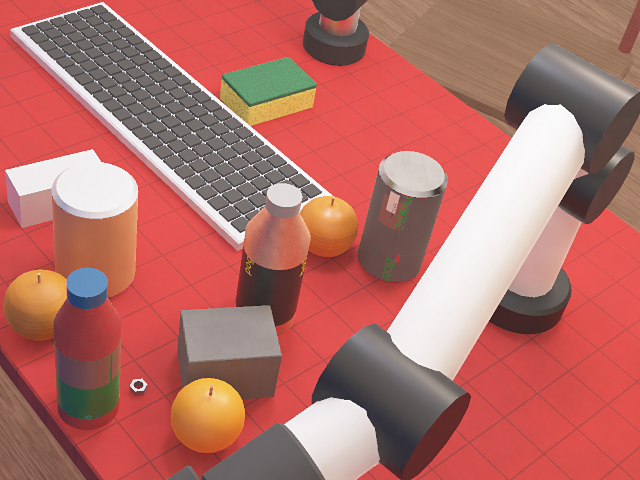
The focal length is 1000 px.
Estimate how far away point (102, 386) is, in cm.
79.3
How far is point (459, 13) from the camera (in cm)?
220.3
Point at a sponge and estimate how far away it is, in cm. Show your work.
Location: (267, 91)
Endpoints: (225, 102), (311, 79)
Size in pixels = sqrt((311 - 225)^2 + (102 - 79)^2) = 89 px
True size: about 10.4 cm
Distance = focal length * true size / size in pixels = 1000 * 10.4 / 89 = 116.9 cm
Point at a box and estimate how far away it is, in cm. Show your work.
Location: (230, 348)
Endpoints: (178, 356), (280, 350)
Size in pixels = sqrt((280 - 178)^2 + (356 - 350)^2) = 102 px
True size: about 9.0 cm
Distance = focal length * true size / size in pixels = 1000 * 9.0 / 102 = 88.2 cm
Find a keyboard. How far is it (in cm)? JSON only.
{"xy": [164, 116], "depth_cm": 111.3}
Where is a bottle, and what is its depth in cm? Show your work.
Location: (87, 352)
Endpoints: (54, 349), (120, 349)
Size in pixels = 120 - 54 = 66 px
True size: about 5.0 cm
Distance = focal length * true size / size in pixels = 1000 * 5.0 / 66 = 75.8 cm
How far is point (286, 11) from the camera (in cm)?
134.1
